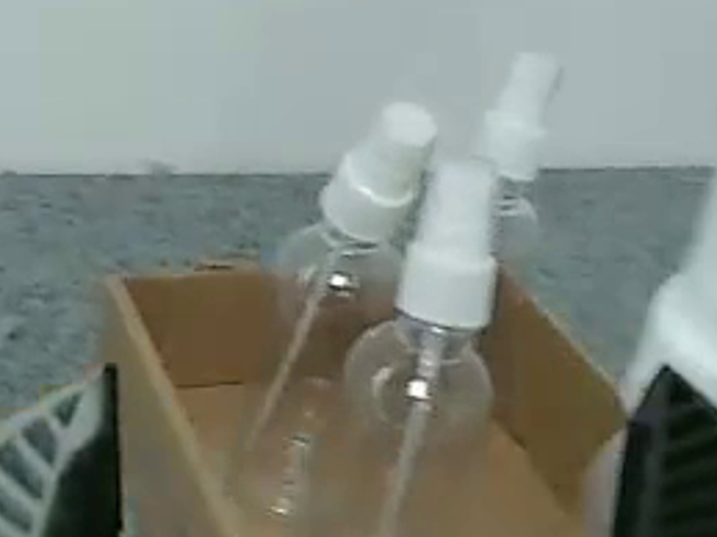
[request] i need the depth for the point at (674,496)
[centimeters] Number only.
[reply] 11.5
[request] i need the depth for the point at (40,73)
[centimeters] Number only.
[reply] 60.3
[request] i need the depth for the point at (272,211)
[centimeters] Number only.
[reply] 62.7
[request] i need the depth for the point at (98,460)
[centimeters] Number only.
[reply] 11.4
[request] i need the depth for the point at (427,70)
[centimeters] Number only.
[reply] 68.2
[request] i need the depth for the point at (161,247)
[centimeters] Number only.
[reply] 58.4
